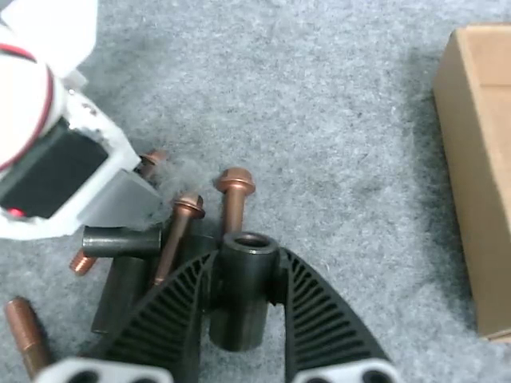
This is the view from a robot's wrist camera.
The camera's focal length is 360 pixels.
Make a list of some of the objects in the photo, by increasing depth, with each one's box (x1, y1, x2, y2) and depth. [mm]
1. copper flange bolt: [5, 297, 52, 379], 157 mm
2. brown cardboard box: [434, 24, 511, 342], 163 mm
3. copper flange bolt: [69, 150, 167, 276], 168 mm
4. copper flange bolt: [153, 194, 205, 286], 173 mm
5. copper flange bolt: [216, 168, 256, 234], 177 mm

